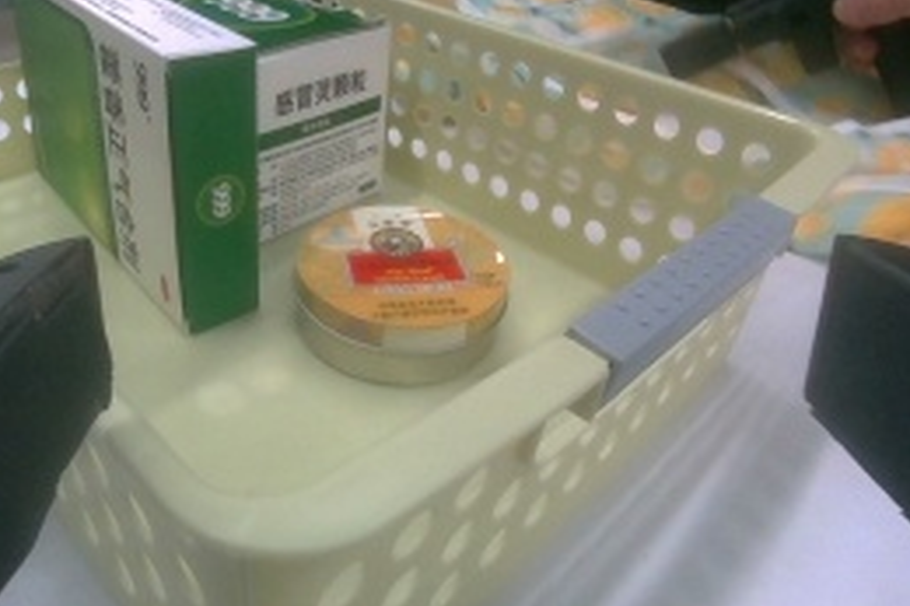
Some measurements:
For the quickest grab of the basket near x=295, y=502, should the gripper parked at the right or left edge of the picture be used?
left
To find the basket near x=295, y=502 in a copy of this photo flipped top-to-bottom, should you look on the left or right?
left
